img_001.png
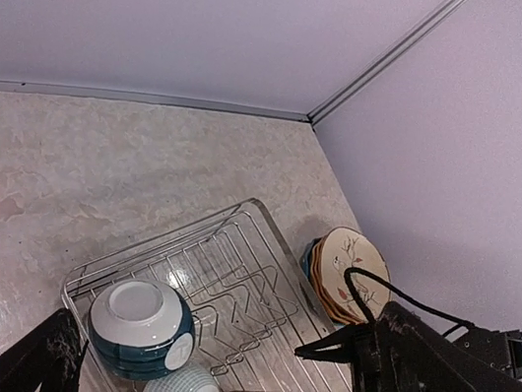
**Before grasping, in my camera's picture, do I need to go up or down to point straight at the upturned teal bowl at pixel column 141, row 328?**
down

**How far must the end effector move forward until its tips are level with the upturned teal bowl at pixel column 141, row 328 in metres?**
0.124m

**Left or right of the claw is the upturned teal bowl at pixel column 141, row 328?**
left

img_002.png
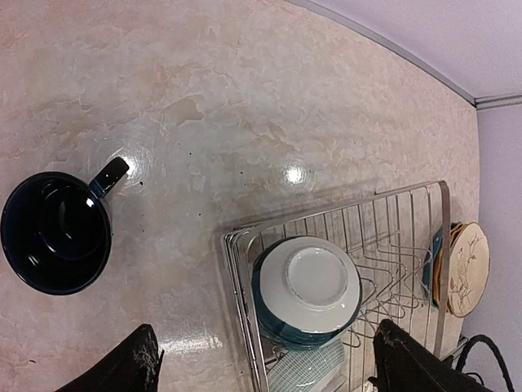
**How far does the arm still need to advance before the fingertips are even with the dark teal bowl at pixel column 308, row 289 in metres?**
0.106m

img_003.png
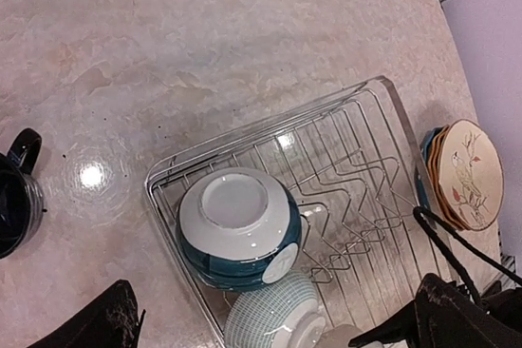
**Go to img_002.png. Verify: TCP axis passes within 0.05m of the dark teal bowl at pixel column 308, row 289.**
nope

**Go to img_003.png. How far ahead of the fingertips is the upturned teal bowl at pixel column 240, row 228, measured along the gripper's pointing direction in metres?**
0.125m

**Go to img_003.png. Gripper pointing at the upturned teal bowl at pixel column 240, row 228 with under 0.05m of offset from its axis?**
nope

